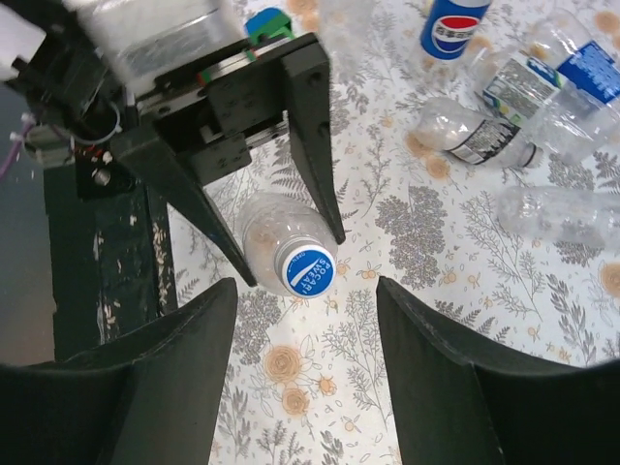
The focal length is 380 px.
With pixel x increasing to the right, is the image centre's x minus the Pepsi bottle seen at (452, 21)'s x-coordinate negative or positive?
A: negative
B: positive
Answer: A
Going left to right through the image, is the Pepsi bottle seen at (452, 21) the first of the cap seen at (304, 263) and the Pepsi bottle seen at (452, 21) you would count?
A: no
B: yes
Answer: A
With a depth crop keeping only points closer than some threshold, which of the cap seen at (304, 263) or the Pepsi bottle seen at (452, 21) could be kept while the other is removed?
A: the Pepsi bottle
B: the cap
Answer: B
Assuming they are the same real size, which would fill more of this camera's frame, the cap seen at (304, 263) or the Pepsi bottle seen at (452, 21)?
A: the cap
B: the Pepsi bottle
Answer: A
